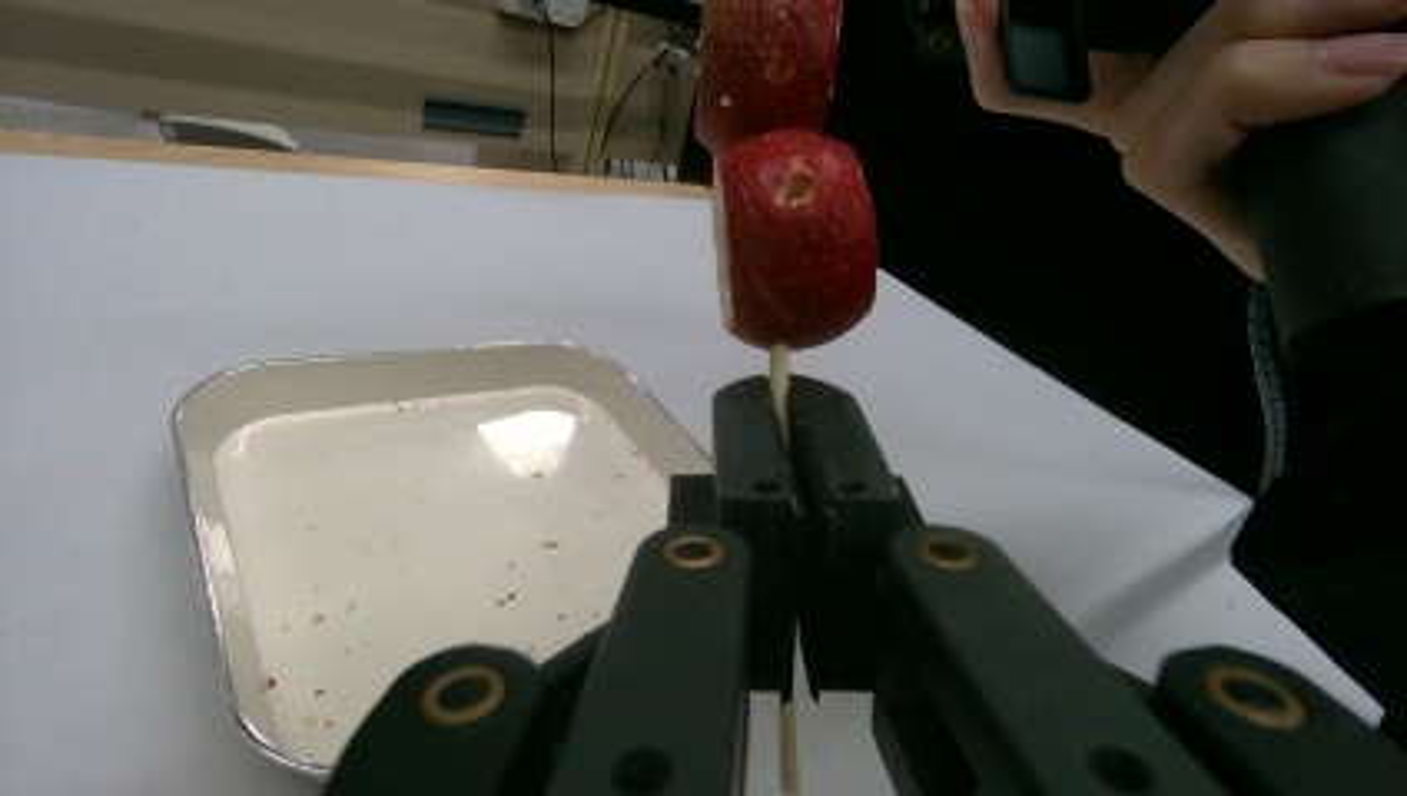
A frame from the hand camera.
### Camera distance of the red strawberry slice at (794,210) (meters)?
The camera is 0.09 m from the red strawberry slice at (794,210).

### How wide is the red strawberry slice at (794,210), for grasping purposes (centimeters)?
Maybe 2 cm.

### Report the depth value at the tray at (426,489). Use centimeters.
It's roughly 23 cm from the lens.

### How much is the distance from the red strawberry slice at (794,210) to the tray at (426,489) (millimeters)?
Approximately 179 mm.

